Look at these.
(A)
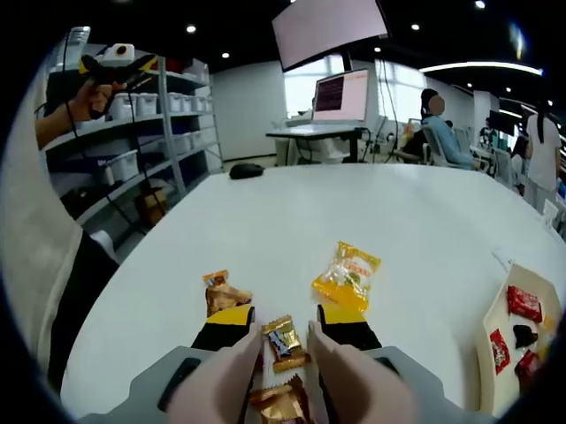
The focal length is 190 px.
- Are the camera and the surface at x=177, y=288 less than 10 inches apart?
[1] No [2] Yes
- 2
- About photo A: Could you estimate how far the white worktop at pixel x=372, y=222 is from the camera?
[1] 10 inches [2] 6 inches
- 1
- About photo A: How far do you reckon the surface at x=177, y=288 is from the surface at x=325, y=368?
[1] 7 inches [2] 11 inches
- 1
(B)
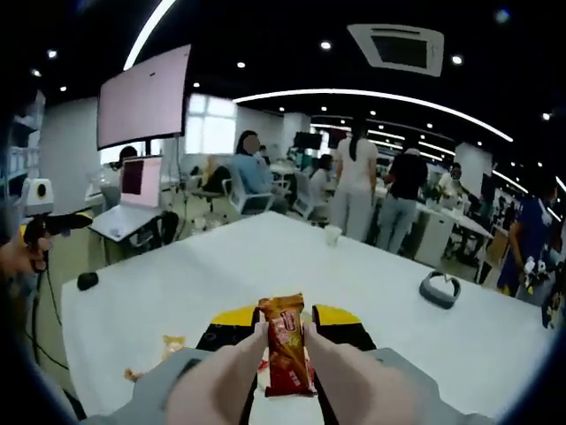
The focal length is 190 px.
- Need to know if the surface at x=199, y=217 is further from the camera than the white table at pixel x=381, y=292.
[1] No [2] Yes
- 2
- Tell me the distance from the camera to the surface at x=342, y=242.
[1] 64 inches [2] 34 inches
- 2
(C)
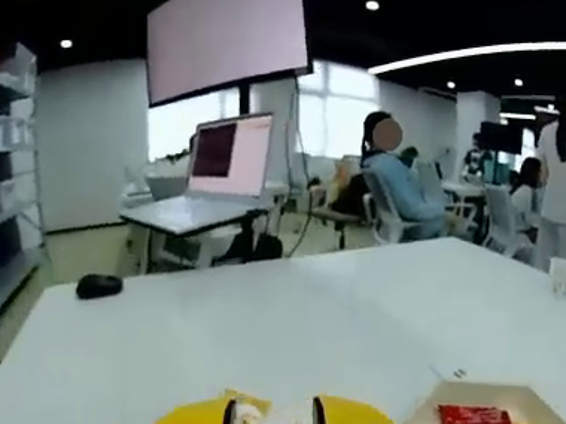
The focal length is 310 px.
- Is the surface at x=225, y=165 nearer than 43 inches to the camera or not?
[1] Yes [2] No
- 1
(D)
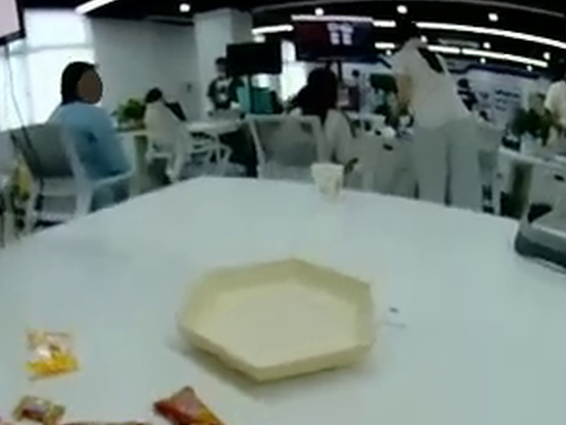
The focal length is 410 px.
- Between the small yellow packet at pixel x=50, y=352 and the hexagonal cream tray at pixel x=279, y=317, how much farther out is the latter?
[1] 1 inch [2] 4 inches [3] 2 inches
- 2
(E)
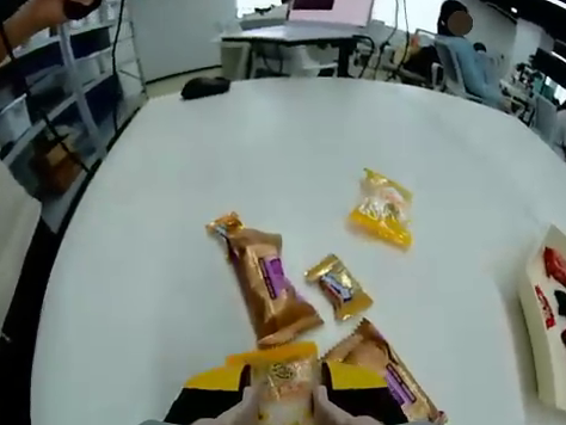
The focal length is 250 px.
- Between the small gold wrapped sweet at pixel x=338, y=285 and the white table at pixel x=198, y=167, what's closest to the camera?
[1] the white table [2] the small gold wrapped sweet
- 2
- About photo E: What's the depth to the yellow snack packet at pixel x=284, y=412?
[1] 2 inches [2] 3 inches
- 2
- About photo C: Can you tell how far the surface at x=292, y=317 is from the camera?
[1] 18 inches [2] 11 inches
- 1
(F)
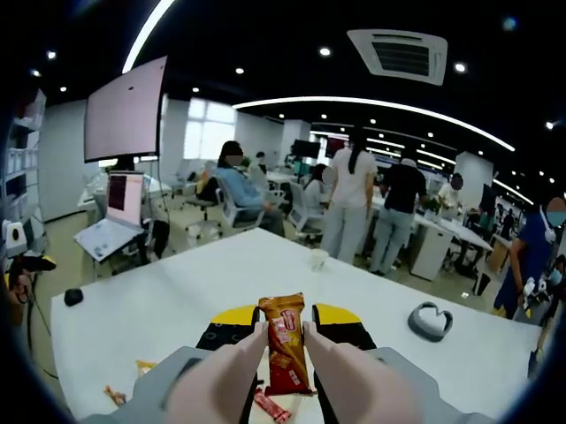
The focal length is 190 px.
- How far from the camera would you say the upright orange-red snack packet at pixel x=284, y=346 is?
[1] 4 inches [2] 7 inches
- 1
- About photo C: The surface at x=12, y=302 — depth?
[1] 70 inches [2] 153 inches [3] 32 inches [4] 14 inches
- 1
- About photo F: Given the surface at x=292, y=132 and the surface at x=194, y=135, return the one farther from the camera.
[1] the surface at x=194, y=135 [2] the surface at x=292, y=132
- 2
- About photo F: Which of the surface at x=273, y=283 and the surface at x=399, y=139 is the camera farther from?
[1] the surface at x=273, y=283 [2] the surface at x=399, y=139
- 2
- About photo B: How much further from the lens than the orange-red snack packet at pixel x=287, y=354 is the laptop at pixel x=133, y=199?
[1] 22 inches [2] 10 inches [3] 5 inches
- 1
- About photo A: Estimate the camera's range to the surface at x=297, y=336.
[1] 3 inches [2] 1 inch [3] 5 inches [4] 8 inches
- 3
